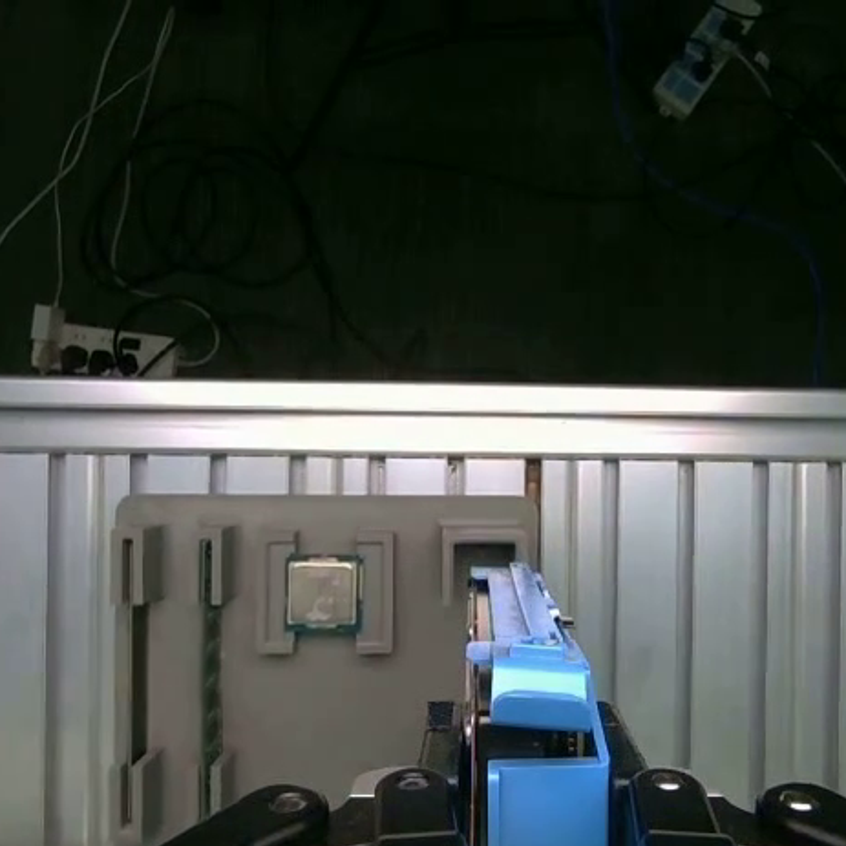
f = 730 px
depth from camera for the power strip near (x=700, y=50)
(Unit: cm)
116.1 cm

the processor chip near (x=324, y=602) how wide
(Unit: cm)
3.5 cm

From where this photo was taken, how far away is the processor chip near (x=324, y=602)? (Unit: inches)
13.6 in

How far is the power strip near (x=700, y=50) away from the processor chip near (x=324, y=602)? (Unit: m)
1.167 m

